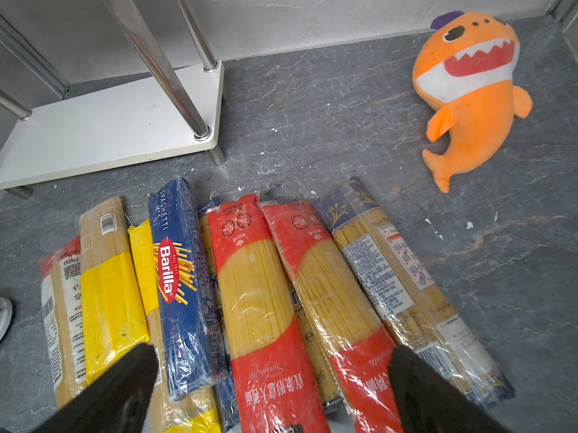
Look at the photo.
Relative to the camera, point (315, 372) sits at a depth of 26.0 cm.
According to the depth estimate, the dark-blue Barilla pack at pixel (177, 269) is 29.6 cm from the camera.
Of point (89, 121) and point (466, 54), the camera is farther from point (89, 121).
